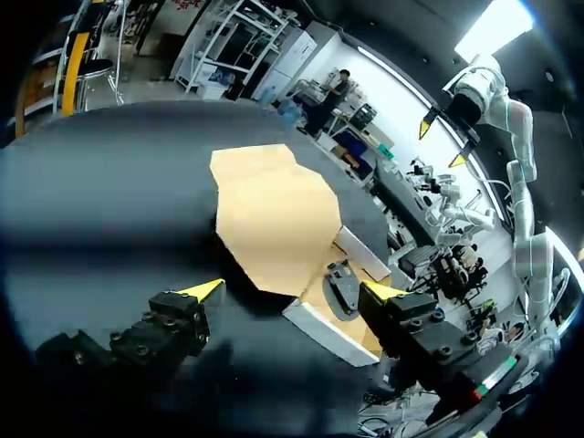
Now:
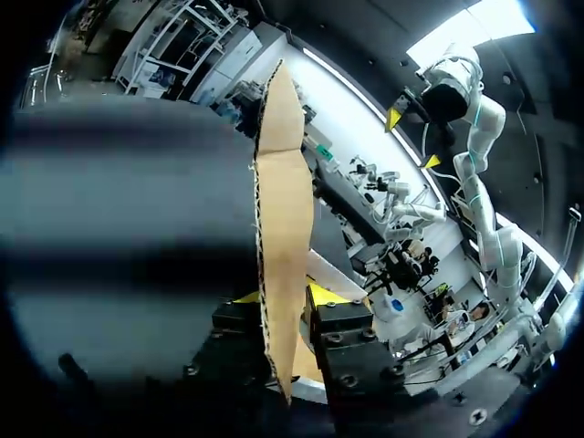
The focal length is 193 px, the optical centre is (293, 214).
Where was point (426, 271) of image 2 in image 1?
[474, 282]
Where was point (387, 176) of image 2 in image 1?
[443, 179]
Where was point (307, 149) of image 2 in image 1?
[368, 148]
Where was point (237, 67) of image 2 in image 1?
[295, 66]
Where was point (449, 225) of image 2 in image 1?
[503, 237]
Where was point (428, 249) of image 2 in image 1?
[480, 260]
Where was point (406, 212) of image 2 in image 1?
[457, 215]
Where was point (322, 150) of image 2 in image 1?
[383, 149]
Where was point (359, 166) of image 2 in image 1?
[416, 167]
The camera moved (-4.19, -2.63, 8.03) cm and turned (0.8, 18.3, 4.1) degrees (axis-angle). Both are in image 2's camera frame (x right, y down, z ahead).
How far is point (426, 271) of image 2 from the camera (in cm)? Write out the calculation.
Same point in image 1: (474, 282)
Lens distortion: too large to triangulate
Estimated depth ≈ 257.1 cm
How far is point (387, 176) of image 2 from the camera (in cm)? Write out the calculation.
Same point in image 1: (443, 179)
Lens distortion: too large to triangulate
Estimated depth ≈ 205.2 cm
